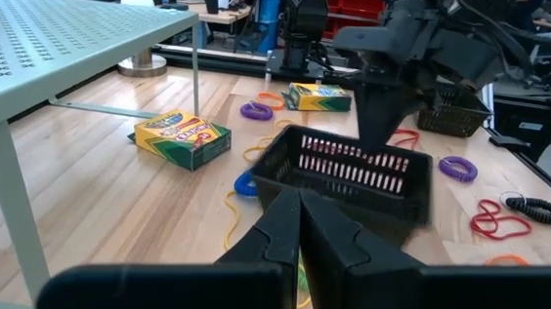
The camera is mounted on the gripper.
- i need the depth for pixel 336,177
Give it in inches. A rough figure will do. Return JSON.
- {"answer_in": 15}
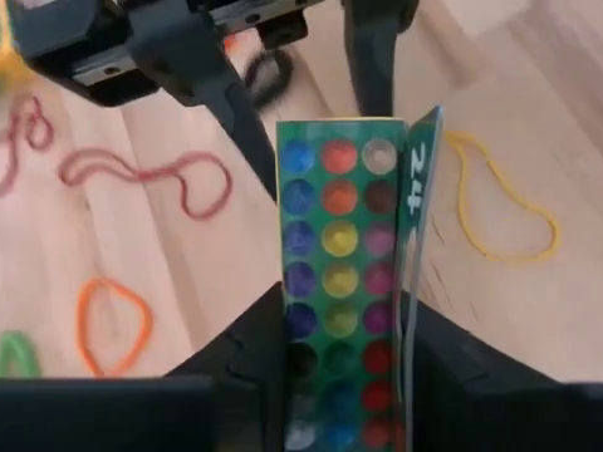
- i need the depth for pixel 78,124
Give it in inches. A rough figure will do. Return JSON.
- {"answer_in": 13}
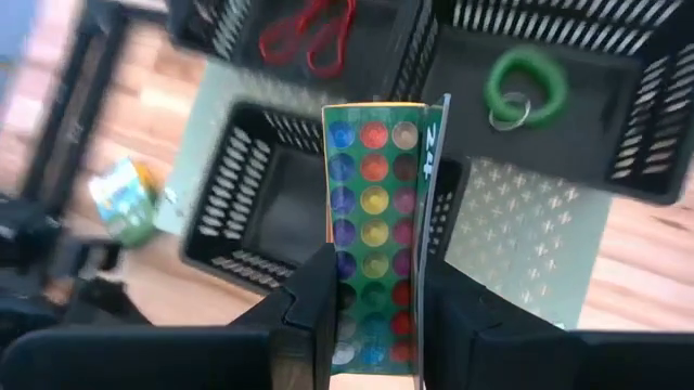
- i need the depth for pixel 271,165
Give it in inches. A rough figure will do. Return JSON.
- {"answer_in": 12}
